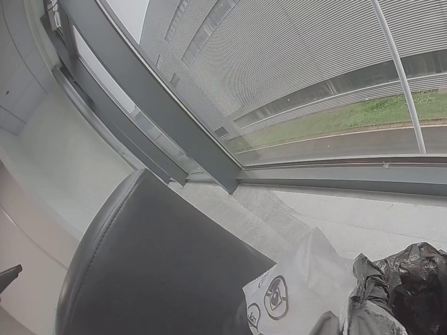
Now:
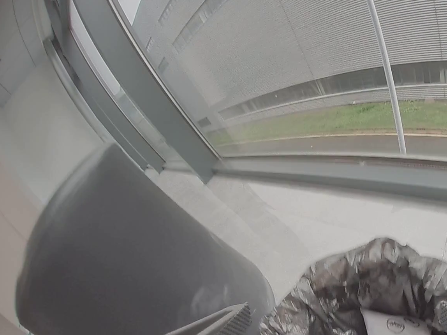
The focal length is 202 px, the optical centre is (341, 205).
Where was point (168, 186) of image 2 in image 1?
[193, 198]
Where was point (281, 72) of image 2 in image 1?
[291, 79]
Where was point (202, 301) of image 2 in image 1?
[244, 312]
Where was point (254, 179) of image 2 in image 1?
[277, 185]
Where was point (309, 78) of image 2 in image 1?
[321, 81]
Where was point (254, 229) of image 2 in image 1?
[283, 234]
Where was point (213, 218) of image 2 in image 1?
[241, 226]
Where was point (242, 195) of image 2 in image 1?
[267, 201]
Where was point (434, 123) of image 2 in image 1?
out of view
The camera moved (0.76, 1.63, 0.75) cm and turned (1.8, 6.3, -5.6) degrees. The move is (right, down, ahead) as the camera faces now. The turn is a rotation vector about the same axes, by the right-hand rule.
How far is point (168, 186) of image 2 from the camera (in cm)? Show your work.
Match in image 1: (193, 198)
Lens distortion: too large to triangulate
Depth: about 132.9 cm
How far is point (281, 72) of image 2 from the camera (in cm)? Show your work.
Match in image 1: (291, 79)
Lens distortion: too large to triangulate
Depth: about 46.6 cm
